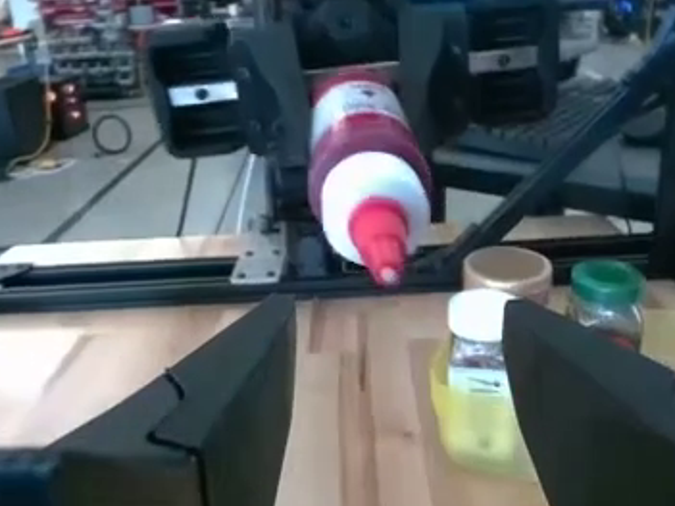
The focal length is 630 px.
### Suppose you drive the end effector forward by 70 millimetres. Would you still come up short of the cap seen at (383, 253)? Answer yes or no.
No.

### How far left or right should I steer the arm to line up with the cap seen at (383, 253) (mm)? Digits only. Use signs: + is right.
-1

